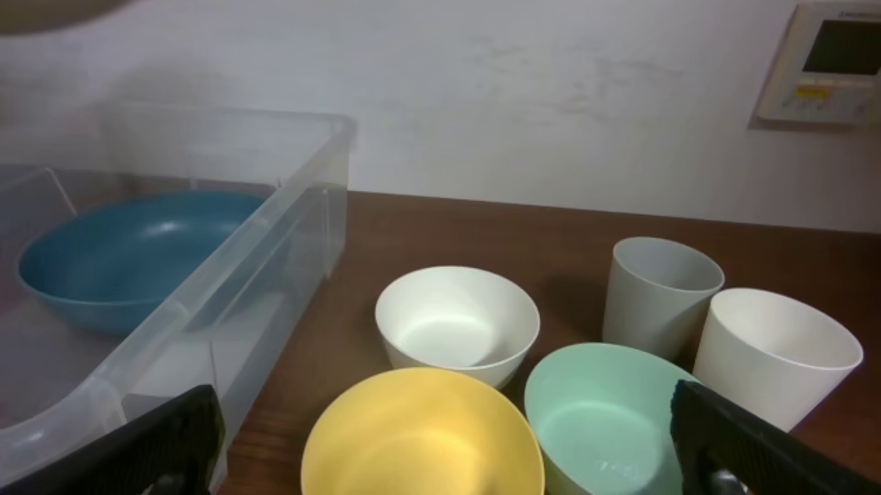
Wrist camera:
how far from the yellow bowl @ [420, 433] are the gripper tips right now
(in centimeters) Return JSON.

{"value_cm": 20.2}

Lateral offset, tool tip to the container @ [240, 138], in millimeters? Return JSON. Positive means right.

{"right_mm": -203}

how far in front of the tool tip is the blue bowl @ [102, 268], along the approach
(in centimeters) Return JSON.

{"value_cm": 27.8}

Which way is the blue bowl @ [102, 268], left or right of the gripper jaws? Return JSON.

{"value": "left"}

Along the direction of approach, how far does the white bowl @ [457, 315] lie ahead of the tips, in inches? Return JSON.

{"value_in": 9.8}

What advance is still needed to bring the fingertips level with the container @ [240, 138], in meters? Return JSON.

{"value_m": 0.386}

